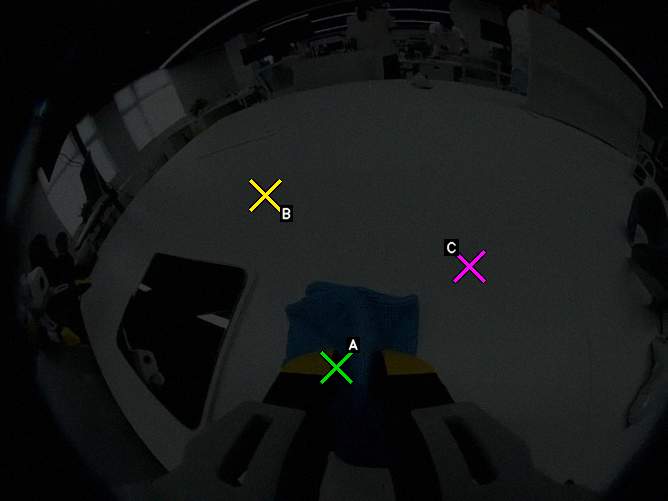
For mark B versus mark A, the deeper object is mark B.
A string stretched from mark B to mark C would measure 24.4 centimeters.
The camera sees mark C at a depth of 15.3 centimeters.
